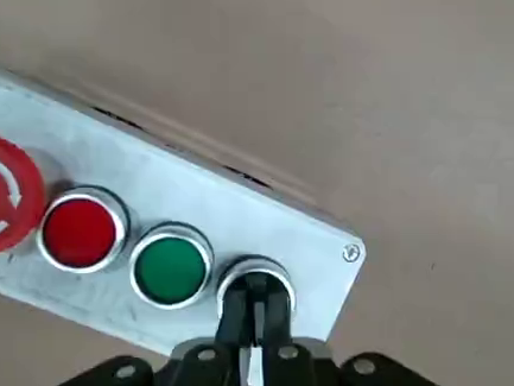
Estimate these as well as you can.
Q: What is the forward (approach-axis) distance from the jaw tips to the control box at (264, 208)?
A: ~2.0cm
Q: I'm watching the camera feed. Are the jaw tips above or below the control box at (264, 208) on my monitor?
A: below
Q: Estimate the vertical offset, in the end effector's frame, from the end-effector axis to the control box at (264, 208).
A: up 3.1cm
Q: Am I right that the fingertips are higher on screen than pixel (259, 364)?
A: yes
